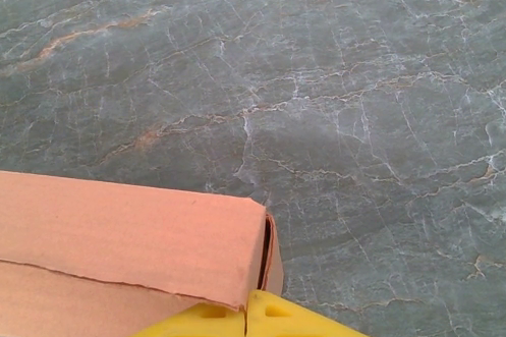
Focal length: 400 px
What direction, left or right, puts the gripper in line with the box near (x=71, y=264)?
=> Left.
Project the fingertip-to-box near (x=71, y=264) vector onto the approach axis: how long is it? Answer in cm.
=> 0.9 cm.
